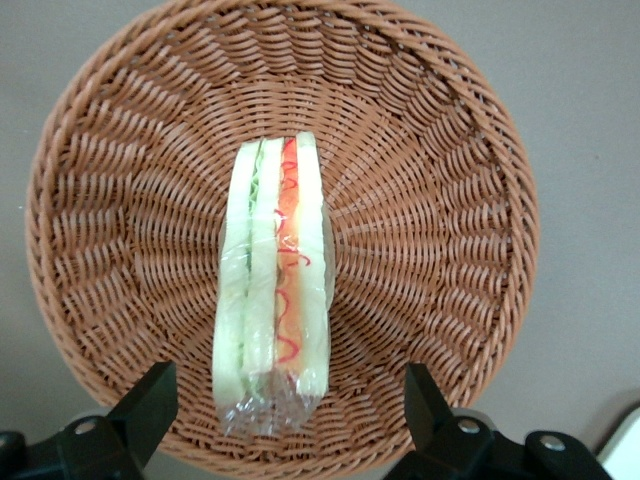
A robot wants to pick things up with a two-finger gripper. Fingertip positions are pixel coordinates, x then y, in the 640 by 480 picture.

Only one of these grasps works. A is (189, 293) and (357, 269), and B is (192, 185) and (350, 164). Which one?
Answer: A

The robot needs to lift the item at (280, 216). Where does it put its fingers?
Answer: [[197, 273], [346, 250]]

